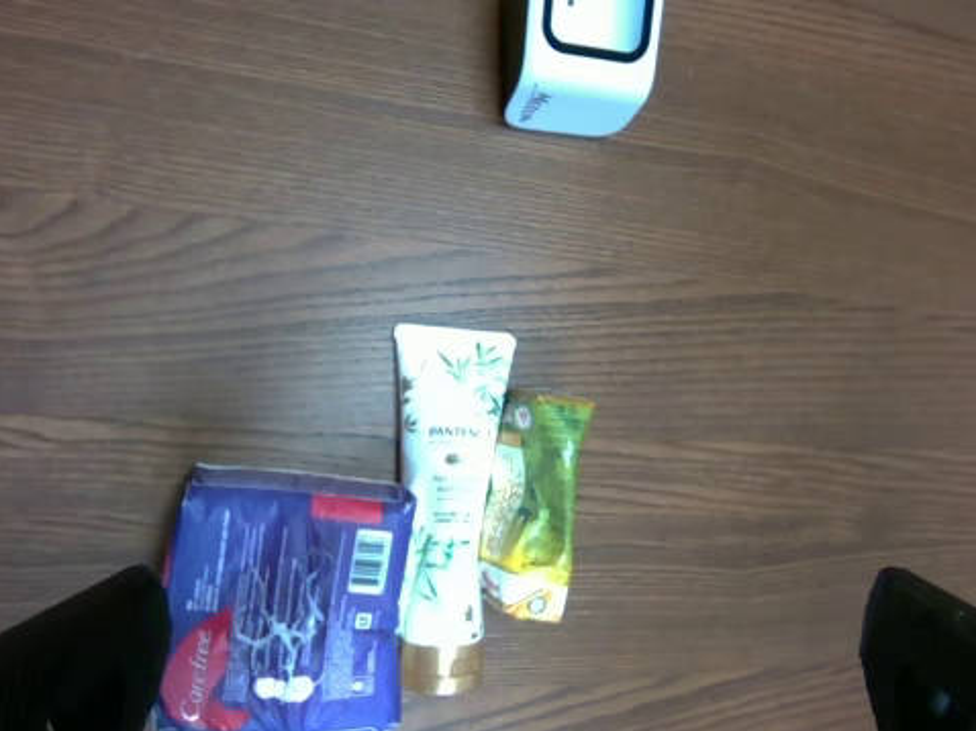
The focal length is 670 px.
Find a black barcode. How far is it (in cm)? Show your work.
Position in the image: (372, 548)
Edges: (365, 593), (375, 531)
Size in the image = sqrt((375 - 365)^2 + (593 - 531)^2) = 63 px
Real size ≈ 3.3 cm
Distance from the camera = focal length * real size / size in the image = 670 * 3.3 / 63 = 35.1 cm
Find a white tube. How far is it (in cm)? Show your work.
Position in the image: (454, 360)
Edges: (454, 329), (454, 693)
Size in the image = 693 - 329 = 364 px
Real size ≈ 21.3 cm
Distance from the camera = focal length * real size / size in the image = 670 * 21.3 / 364 = 39.2 cm
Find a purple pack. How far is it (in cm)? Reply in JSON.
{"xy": [286, 558], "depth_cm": 33.5}
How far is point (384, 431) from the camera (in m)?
0.413
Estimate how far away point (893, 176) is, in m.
0.558
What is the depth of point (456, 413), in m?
0.397
